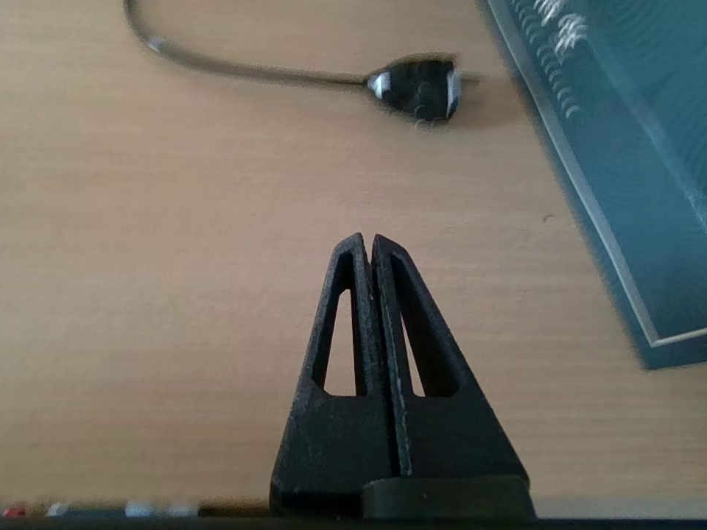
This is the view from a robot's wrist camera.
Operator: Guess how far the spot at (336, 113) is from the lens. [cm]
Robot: around 24.1 cm
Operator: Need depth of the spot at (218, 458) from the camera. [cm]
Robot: around 17.9 cm
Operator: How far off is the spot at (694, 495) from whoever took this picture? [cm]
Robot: around 20.3 cm
